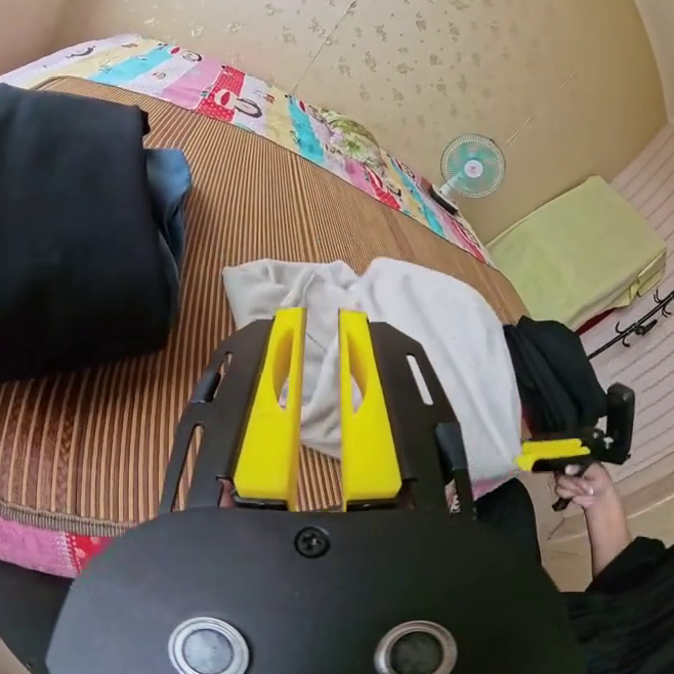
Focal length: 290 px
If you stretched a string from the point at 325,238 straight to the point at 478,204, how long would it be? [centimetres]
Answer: 171.1 centimetres
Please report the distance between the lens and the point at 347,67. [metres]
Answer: 0.921 metres
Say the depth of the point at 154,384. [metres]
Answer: 0.210 metres
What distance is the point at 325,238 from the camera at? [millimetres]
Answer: 496 millimetres
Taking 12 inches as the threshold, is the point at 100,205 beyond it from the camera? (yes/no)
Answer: no
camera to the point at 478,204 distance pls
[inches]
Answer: 66.9 inches
